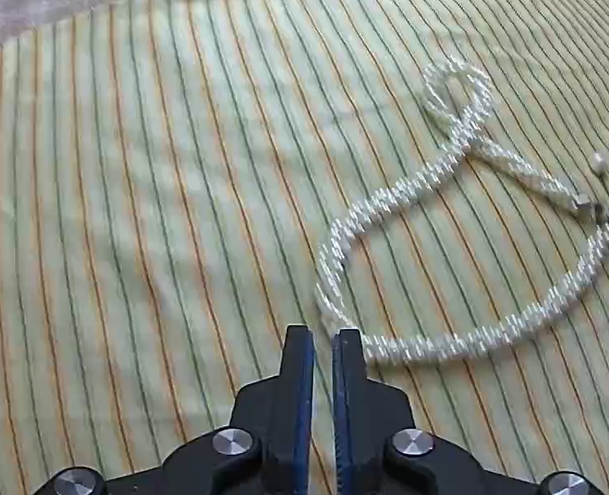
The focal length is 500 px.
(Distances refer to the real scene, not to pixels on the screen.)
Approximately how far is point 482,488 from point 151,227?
13.6cm

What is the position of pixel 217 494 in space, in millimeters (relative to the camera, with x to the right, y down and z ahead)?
(-14, 39, 71)

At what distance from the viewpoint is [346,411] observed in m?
0.090

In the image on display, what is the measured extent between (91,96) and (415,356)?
0.161 m

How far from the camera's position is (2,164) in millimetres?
172

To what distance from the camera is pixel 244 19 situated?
219mm

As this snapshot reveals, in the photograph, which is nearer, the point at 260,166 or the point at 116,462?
the point at 116,462

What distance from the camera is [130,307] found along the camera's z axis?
156mm

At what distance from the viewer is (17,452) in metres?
0.130

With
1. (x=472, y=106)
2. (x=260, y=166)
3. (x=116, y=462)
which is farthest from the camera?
(x=472, y=106)

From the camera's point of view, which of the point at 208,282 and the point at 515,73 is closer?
the point at 208,282

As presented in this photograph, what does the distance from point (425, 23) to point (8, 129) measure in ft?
0.657

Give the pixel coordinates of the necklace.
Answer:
[470, 222]

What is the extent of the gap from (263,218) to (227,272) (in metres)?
0.024

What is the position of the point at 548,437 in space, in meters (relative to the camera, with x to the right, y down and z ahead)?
(0.084, 0.067, 0.151)

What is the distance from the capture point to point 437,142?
199mm

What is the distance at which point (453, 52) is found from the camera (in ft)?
0.731

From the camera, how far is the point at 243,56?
208 mm
